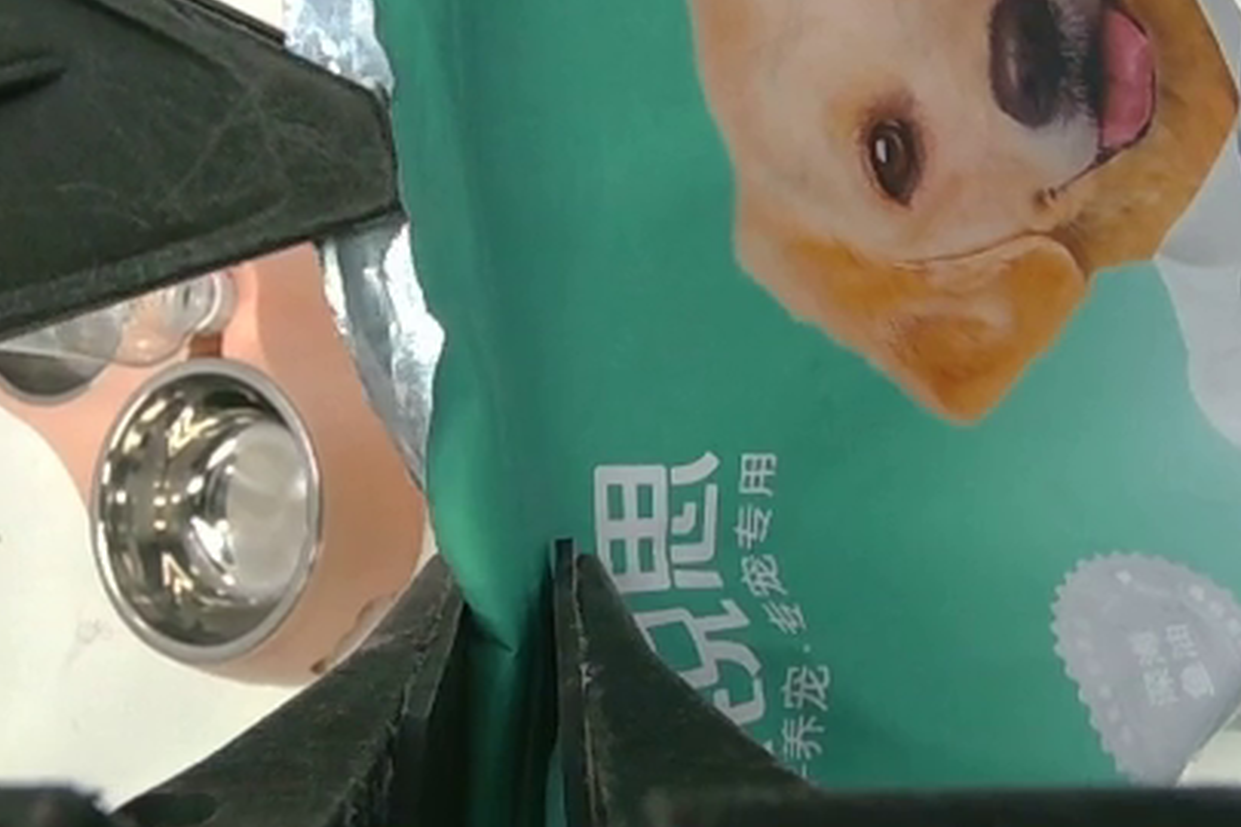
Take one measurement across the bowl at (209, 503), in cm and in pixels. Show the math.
Real span ≈ 13.5 cm
Edge pixels: (206, 359), (206, 666)
Apparent span = 666 − 359 = 307 px
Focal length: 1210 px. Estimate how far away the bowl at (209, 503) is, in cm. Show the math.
Distance = focal length × real span ÷ apparent span = 1210 × 13.5 ÷ 307 = 53.2 cm
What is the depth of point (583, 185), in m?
0.16
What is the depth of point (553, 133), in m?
0.16
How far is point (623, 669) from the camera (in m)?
0.10
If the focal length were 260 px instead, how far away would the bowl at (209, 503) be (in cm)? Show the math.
Distance = focal length × real span ÷ apparent span = 260 × 13.5 ÷ 307 = 11.4 cm
